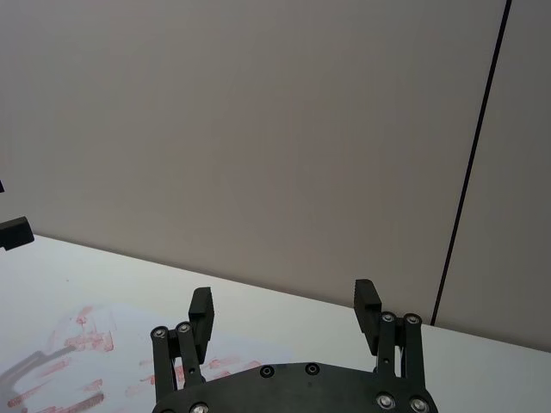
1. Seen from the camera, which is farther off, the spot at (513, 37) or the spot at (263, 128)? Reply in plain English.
Farther: the spot at (263, 128)
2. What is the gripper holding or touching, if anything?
The gripper isn't holding anything.
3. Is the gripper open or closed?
It is open.
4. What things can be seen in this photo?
A black gripper, a white surface with reddish marks, a plain greyish wall with a dark line on it, and a black object at the left edge are in view.
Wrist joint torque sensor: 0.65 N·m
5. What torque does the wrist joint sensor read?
The wrist joint torque sensor reads 0.65 N·m.
